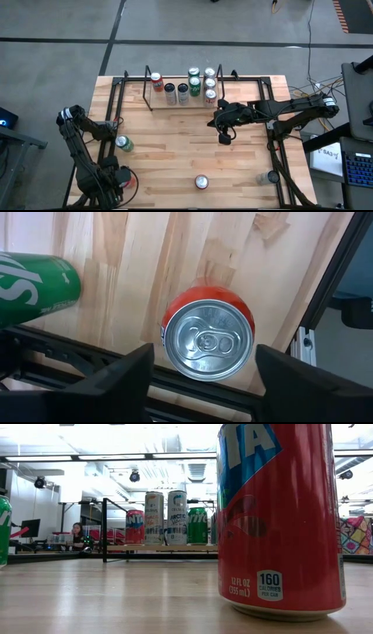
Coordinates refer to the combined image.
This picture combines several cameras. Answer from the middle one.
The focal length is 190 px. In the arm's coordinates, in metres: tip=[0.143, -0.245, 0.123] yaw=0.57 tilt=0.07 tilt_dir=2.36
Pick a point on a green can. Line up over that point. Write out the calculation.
Green can: pixel (35, 288)
Spot straight below the gripper: (204, 345)
Gap right in the image ≈ -0.147 m
Gap up in the image ≈ 0.030 m
Image right, in the arm's axes = (cos(yaw), sin(yaw)) = (cos(0.57), sin(0.57)) = (0.842, 0.540)
Image up, in the arm's axes = (-sin(yaw), cos(yaw)) = (-0.540, 0.842)
Move = gap right × image right + gap up × image up = -0.147 × (0.842, 0.540) + 0.030 × (-0.540, 0.842) = (-0.140, -0.054) m
Target = tip + move = (0.143, -0.245) + (-0.140, -0.054) = (0.003, -0.299) m
Length of the move = √((-0.140)² + (-0.054)²) = 0.150 m
Lined up before moving (within 0.02 m)? 0.150 ≥ 0.02, so no
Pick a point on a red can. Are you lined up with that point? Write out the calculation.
Red can: pixel (208, 338)
Spot straight below the gripper: (204, 345)
Gap right in the image ≈ 0.002 m
Gap up in the image ≈ 0.005 m
Image right, in the arm's axes = (cos(yaw), sin(yaw)) = (cos(0.57), sin(0.57)) = (0.842, 0.540)
Image up, in the arm's axes = (-sin(yaw), cos(yaw)) = (-0.540, 0.842)
Move = gap right × image right + gap up × image up = 0.002 × (0.842, 0.540) + 0.005 × (-0.540, 0.842) = (-0.001, 0.005) m
Target = tip + move = (0.143, -0.245) + (-0.001, 0.005) = (0.142, -0.240) m
Length of the move = √((-0.001)² + 0.005²) = 0.005 m
Lined up (within 0.02 m)? 0.005 < 0.02, so yes
